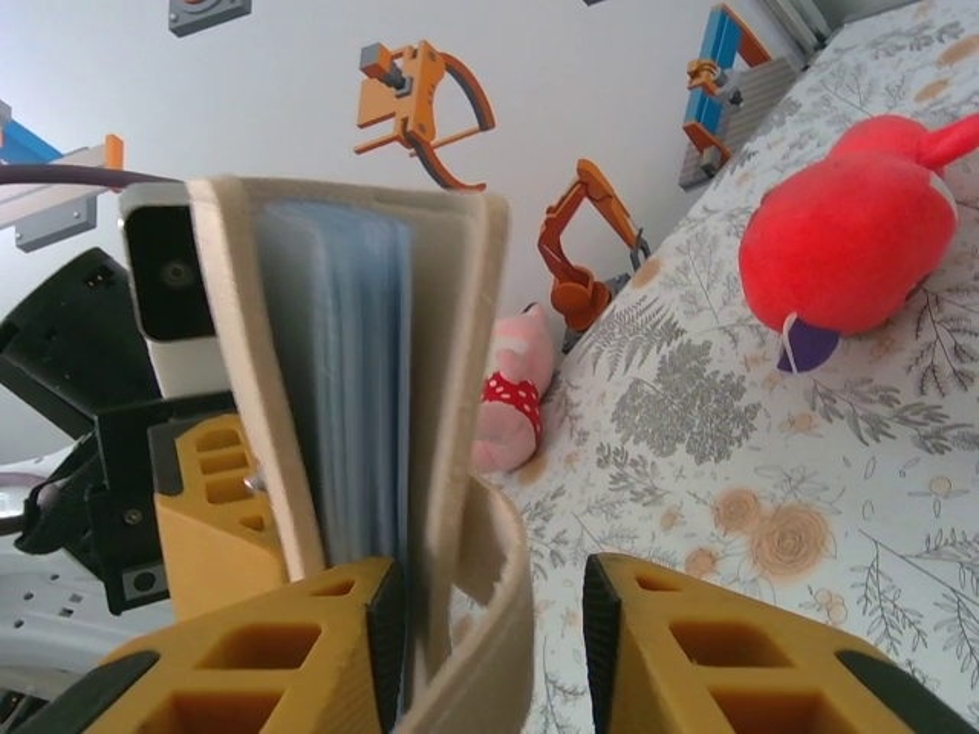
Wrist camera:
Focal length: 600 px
How far should the hand move laterally to line up with the red toy seen at (x=851, y=233)?
=> I'd say 7.2 in to the right.
Forward gap along the tool axis between gripper tips and the red toy seen at (x=851, y=233)?
=> Estimated 9.3 in.
